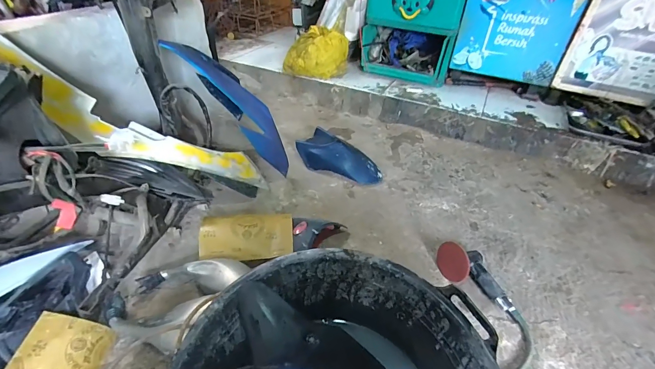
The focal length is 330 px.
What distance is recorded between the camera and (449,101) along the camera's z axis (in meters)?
1.308

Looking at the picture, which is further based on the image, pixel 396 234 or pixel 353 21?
pixel 353 21

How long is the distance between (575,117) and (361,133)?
0.778 metres

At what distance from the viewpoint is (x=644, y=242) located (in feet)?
3.006

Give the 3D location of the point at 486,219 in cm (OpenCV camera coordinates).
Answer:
(46.9, 10.3, 96.4)

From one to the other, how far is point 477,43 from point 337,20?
60.7cm

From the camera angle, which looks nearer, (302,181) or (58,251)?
(58,251)

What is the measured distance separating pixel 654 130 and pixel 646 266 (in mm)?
498

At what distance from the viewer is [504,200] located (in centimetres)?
101.8

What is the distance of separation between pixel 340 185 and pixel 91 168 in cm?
67.1

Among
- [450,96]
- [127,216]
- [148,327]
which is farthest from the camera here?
[450,96]

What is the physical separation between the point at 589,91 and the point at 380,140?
789 mm

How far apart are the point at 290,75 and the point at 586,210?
1.221m

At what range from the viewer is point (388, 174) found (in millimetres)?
1130

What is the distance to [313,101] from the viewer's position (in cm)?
148.5

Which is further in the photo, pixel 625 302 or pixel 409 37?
pixel 409 37

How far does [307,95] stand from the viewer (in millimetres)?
1484

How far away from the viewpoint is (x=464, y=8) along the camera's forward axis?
4.123ft

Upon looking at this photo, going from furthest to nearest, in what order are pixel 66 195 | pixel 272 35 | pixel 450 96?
1. pixel 272 35
2. pixel 450 96
3. pixel 66 195

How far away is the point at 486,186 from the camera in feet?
3.553

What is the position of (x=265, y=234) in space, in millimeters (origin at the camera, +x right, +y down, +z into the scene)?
(-159, 126, 832)

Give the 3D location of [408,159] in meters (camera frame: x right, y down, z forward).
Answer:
(0.298, -0.093, 1.206)

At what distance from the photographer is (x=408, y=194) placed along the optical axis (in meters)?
1.053
